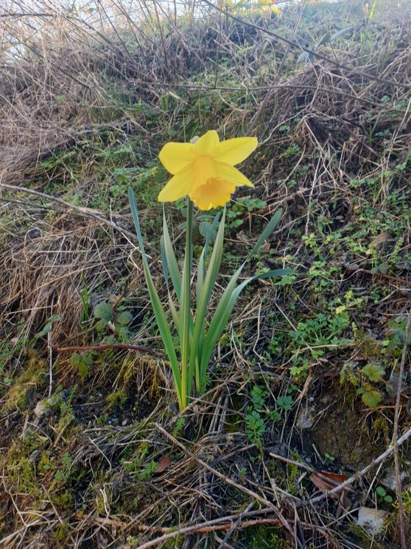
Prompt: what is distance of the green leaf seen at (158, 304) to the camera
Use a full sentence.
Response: Measured from the camera, the green leaf seen at (158, 304) is 47 cm away.

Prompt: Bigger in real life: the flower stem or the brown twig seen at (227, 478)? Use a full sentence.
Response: Taking the flower stem and the brown twig seen at (227, 478) at their real sizes, the bigger is the flower stem.

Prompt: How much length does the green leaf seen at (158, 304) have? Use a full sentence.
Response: The real-world length of the green leaf seen at (158, 304) comes to approximately 24 cm.

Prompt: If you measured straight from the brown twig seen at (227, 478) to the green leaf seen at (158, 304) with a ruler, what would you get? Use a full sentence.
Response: The brown twig seen at (227, 478) and the green leaf seen at (158, 304) are 18 cm apart.

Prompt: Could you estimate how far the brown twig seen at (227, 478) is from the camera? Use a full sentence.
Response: The range from the camera to the brown twig seen at (227, 478) is 43 cm.

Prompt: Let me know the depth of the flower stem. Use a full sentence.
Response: The z-distance from the camera to the flower stem is 45 cm.

